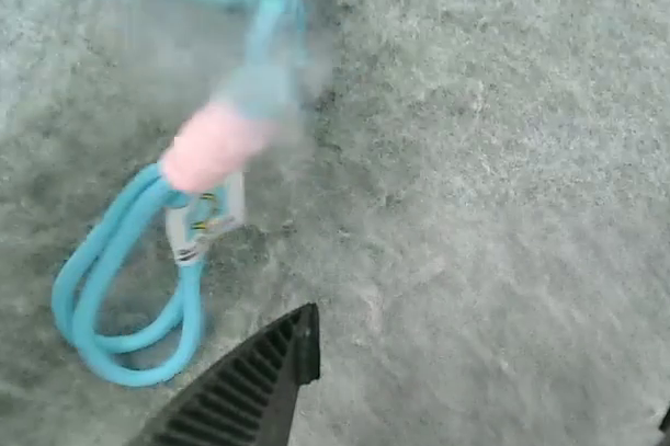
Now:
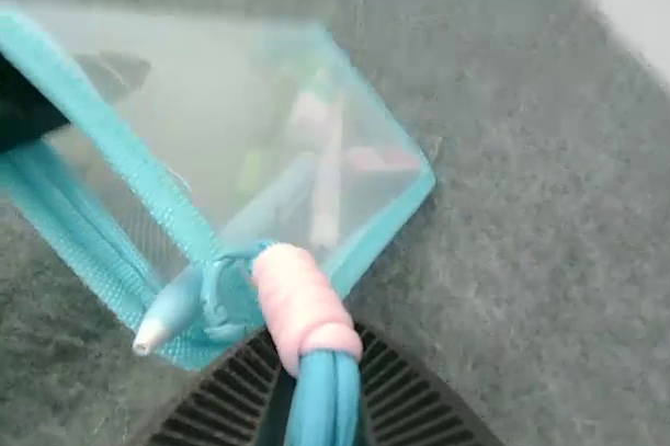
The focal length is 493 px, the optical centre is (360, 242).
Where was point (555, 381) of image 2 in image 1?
[659, 400]
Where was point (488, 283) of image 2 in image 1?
[563, 271]
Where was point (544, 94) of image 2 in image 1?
[620, 22]
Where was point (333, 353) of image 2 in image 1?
moved
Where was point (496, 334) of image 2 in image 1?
[578, 340]
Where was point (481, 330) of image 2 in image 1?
[559, 335]
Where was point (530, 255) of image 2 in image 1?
[616, 232]
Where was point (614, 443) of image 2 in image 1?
out of view
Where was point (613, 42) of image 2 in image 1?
out of view
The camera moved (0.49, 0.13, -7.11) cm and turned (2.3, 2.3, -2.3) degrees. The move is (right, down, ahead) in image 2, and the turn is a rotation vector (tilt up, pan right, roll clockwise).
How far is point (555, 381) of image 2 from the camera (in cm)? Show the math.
Same point in image 1: (659, 400)
Lens distortion: small
Without the rotation = (659, 400) rotated by (-2.3, -2.3, 2.3) degrees = (630, 430)
Shift in x = 630 − 555 = 75 px
Pixels from centre = 630 − 360 = 270 px
Depth = (focal length × move right − pixels from centre × move ahead) ÷ shift = (493 × 0.49 − 270 × (-7.11)) ÷ 75 = (241.57 − (-1919.7)) ÷ 75 = 2161.27 ÷ 75 = 28.8 cm
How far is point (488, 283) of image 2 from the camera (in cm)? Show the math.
Same point in image 1: (563, 271)
Lens distortion: small
Without the rotation = (563, 271) rotated by (-2.3, -2.3, 2.3) degrees = (539, 298)
Shift in x = 539 − 488 = 51 px
Pixels from centre = 539 − 360 = 179 px
Depth = (focal length × move right − pixels from centre × move ahead) ÷ shift = (493 × 0.49 − 179 × (-7.11)) ÷ 51 = (241.57 − (-1272.69)) ÷ 51 = 1514.26 ÷ 51 = 29.7 cm
